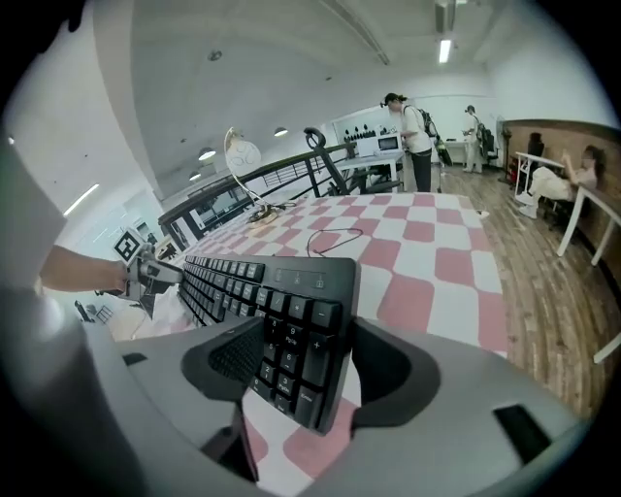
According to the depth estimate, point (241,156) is 45 cm from the camera.
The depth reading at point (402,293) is 18 cm.
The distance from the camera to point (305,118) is 531 cm.
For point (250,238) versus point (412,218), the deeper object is point (250,238).
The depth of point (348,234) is 35 cm.
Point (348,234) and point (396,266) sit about 15 cm from each other.
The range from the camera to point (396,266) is 22 cm.
